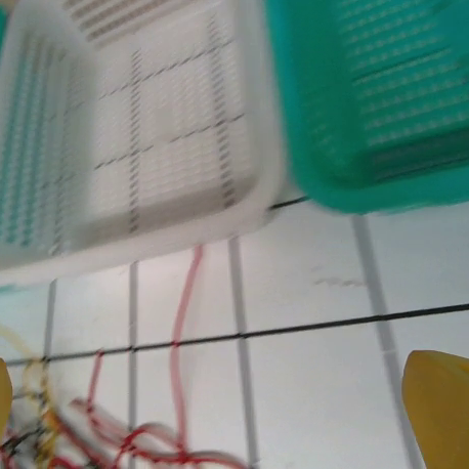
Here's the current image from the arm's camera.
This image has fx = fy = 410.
The gap from the gripper tips to the white basket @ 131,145 is around 36.1 centimeters.
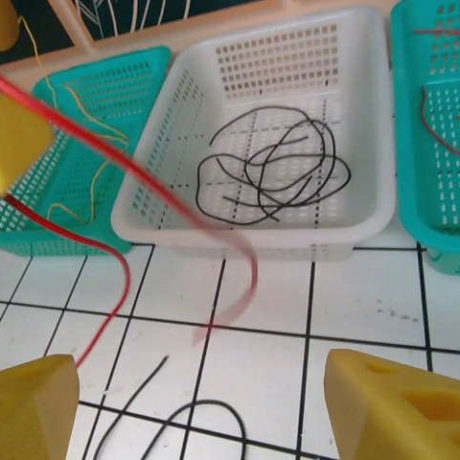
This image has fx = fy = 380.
The gap from the gripper tips to the teal basket @ 447,191 is around 40.9 centimeters.
